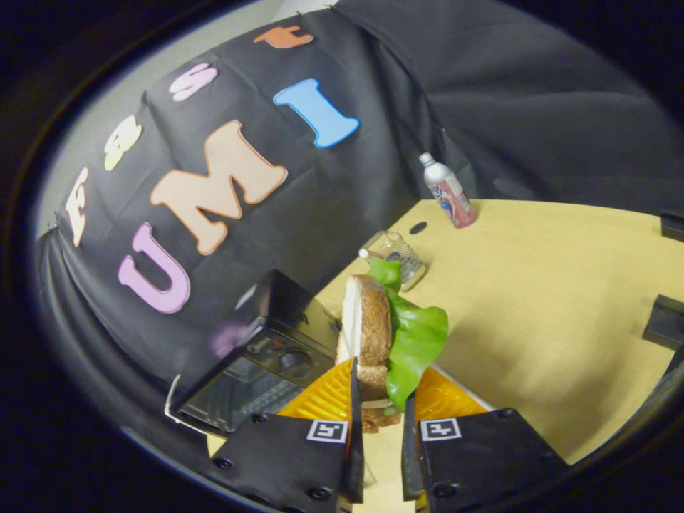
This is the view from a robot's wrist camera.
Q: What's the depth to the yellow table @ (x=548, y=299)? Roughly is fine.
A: Around 0.21m
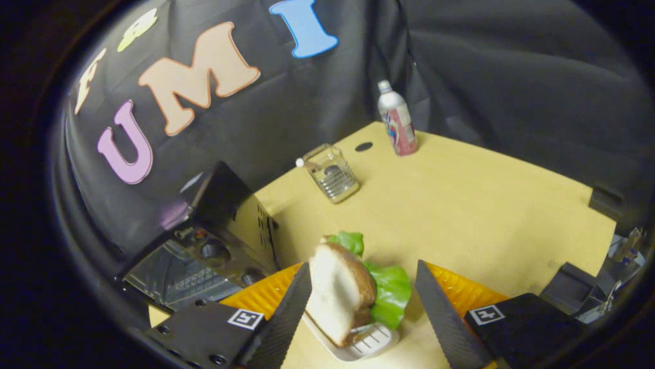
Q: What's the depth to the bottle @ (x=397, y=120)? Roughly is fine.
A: Around 0.42m
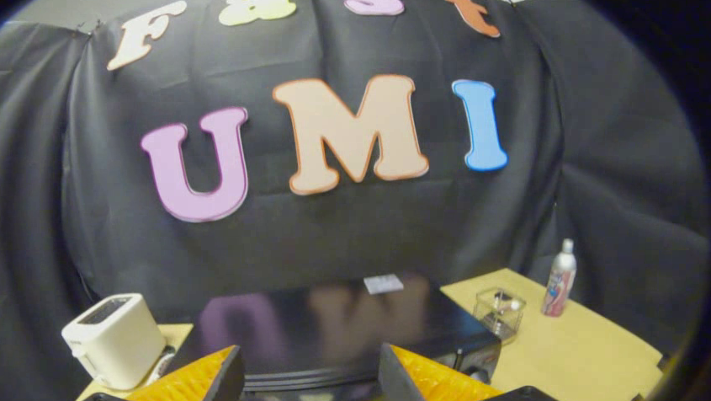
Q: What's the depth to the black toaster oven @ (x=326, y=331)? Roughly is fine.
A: Around 0.25m
